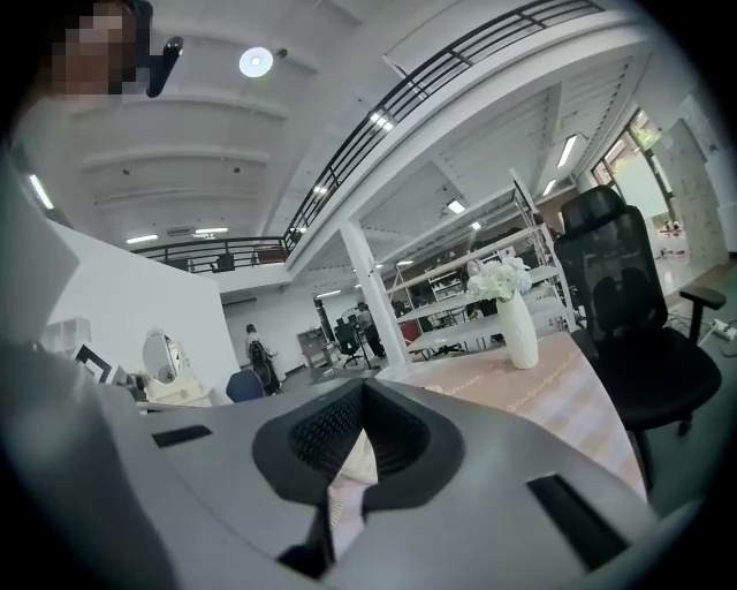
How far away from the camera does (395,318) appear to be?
7.756 feet

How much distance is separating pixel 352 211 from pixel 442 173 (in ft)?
5.18

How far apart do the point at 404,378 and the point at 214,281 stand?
2.58m

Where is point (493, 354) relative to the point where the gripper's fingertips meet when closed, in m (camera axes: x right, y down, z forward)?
(0.399, 0.143, 0.344)

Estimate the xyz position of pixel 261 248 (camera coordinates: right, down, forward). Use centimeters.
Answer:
(-293.3, -120.0, 436.1)

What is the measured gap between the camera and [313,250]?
3209 millimetres

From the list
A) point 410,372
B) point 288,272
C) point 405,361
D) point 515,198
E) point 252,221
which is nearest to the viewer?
point 410,372

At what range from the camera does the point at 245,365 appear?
3.58 meters

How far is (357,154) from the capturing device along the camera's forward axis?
7.721 feet

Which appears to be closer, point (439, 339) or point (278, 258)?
point (439, 339)

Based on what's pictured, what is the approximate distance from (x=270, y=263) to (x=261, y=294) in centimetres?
96.9

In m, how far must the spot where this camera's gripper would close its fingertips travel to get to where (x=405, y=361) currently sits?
2.40

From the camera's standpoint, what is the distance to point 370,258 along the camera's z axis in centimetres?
246.9

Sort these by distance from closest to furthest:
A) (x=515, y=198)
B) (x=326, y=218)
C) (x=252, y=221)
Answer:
1. (x=515, y=198)
2. (x=326, y=218)
3. (x=252, y=221)

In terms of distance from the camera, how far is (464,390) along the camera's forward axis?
362mm

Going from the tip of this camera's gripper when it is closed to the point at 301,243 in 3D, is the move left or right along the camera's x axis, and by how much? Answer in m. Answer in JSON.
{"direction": "left", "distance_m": 1.325}

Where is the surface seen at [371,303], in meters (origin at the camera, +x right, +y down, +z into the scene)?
(0.064, 0.174, 2.402)

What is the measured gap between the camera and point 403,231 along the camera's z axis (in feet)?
13.66

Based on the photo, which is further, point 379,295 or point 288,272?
point 288,272

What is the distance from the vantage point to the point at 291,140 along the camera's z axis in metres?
3.33

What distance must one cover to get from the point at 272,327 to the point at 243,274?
5.516ft

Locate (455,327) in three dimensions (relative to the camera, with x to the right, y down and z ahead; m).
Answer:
(1.225, 0.507, 2.219)

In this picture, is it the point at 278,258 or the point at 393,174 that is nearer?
the point at 393,174

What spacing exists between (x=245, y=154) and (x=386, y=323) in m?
5.70

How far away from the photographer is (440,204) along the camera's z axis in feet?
10.70

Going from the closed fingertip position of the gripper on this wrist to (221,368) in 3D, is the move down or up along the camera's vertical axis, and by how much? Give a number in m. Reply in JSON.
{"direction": "down", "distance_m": 0.875}

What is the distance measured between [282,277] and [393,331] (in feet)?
10.08
